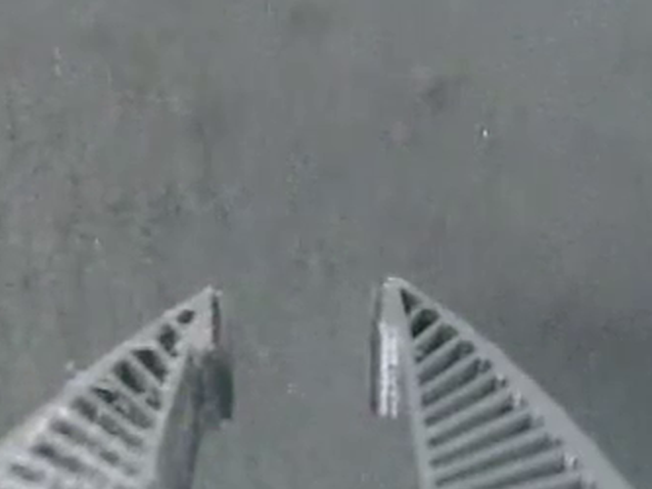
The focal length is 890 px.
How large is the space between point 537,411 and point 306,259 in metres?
0.123

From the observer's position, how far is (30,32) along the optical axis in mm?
257

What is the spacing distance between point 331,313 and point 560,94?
87mm

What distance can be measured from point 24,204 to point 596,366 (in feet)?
0.488

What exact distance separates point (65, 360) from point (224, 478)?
0.159 ft

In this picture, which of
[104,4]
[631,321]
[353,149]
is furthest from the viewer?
[104,4]

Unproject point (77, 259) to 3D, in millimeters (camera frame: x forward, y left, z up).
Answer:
(225, 63, -4)

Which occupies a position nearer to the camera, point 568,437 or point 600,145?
point 568,437

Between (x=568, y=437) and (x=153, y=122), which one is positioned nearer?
(x=568, y=437)

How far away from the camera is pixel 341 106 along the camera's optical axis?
0.790 ft

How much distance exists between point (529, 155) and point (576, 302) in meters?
0.041

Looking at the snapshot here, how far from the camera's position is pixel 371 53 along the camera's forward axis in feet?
0.812

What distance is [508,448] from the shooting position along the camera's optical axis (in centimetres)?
10.0

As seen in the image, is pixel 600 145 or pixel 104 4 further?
pixel 104 4

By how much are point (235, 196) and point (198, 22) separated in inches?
2.34

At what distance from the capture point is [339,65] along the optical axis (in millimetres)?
246

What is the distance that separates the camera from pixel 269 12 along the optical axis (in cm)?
25.5

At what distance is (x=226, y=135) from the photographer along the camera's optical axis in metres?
0.239

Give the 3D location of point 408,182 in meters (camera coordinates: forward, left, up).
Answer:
(0.230, -0.021, 0.016)

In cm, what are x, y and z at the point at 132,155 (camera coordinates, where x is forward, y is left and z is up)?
(23.7, 5.2, 2.4)

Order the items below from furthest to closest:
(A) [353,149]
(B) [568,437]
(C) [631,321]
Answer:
(A) [353,149] → (C) [631,321] → (B) [568,437]

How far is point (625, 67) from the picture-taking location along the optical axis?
9.49 inches

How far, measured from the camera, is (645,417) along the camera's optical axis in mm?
203
